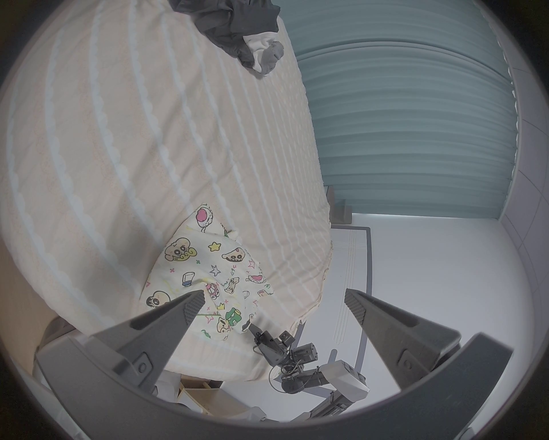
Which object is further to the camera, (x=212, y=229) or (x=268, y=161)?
(x=268, y=161)

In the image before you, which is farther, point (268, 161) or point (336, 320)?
point (336, 320)

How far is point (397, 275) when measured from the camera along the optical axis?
3.095 ft

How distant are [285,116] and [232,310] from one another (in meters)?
0.756

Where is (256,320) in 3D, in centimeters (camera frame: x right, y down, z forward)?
(-5.9, 33.7, 44.3)

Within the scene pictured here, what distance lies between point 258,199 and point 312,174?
68.2cm

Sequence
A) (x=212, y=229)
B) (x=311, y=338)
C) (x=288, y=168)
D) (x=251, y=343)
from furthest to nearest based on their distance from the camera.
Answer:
(x=311, y=338), (x=288, y=168), (x=251, y=343), (x=212, y=229)

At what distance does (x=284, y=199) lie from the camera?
1.963ft

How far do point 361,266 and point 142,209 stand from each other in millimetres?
1392

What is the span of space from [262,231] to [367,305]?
41.4 cm

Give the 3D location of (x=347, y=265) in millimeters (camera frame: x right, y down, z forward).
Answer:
(629, 392, 1166)

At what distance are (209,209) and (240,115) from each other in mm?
280

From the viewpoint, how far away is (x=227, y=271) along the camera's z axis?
29.0 centimetres

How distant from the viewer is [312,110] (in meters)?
1.198

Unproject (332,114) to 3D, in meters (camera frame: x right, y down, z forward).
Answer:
(0.547, -0.994, 1.151)

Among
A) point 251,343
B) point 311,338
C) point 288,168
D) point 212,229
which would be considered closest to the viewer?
point 212,229

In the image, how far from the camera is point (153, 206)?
0.192 meters

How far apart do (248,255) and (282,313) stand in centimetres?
44.3

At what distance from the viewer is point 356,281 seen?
1.028 m

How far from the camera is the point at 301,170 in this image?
789 millimetres

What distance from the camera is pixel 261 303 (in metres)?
0.470

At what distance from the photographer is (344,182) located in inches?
62.84

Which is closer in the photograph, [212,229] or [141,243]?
[141,243]
